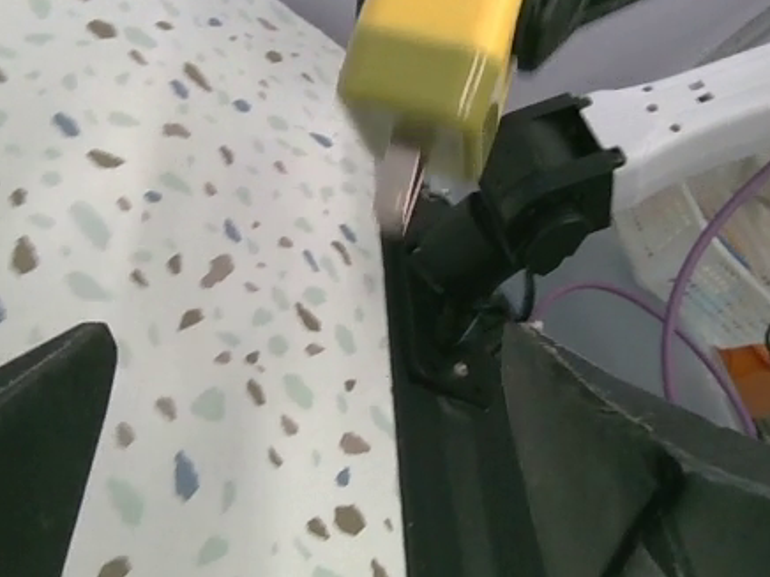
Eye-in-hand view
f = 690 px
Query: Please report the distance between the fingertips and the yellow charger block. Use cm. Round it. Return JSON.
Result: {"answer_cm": 6}
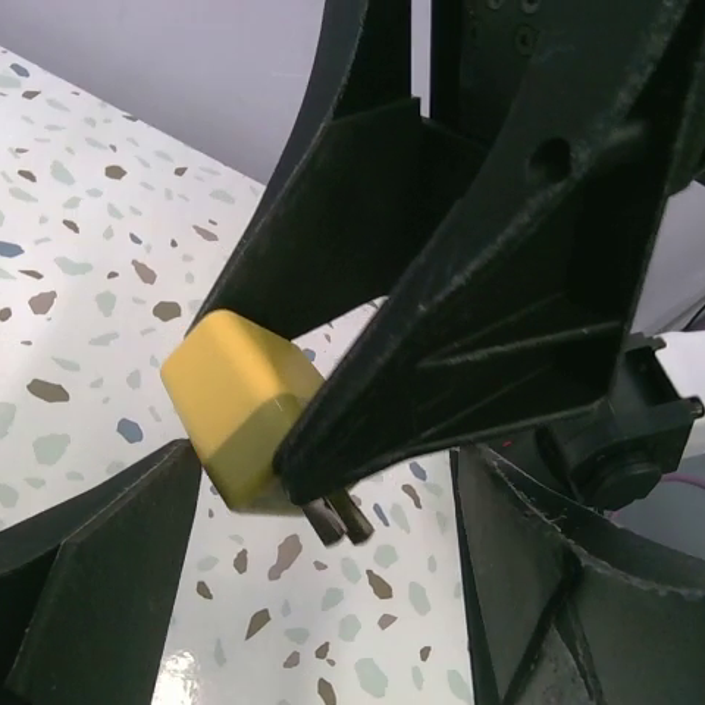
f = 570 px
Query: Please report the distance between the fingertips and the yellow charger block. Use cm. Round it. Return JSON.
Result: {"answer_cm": 3}
